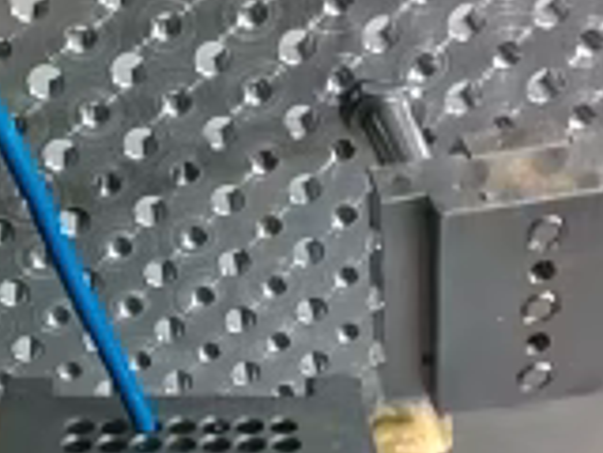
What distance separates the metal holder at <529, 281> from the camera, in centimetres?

17.3

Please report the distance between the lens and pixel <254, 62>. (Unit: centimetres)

27.2

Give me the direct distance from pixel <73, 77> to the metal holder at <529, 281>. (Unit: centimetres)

13.5

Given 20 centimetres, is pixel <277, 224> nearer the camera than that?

no

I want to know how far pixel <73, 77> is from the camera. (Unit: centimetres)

26.6

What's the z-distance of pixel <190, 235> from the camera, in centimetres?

29.8

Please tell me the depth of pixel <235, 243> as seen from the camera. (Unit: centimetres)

30.0

